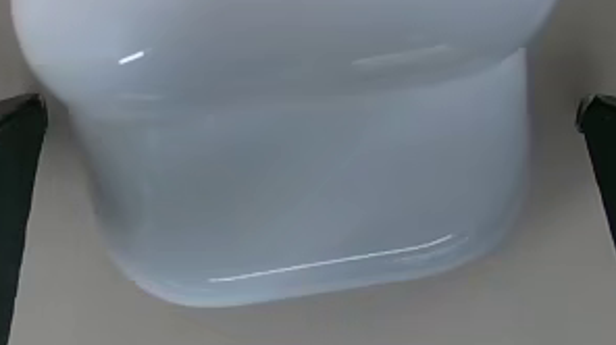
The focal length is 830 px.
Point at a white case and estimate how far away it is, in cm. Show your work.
Position in the image: (290, 92)
Opposite edges: (71, 122), (527, 48)
Span in the image = sqrt((527 - 71)**2 + (122 - 48)**2) = 462 px
Actual span ~ 4.7 cm
Depth = focal length * actual span / span in the image = 830 * 4.7 / 462 = 8.4 cm
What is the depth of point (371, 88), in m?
0.08
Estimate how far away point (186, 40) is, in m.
0.07
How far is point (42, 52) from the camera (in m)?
0.08
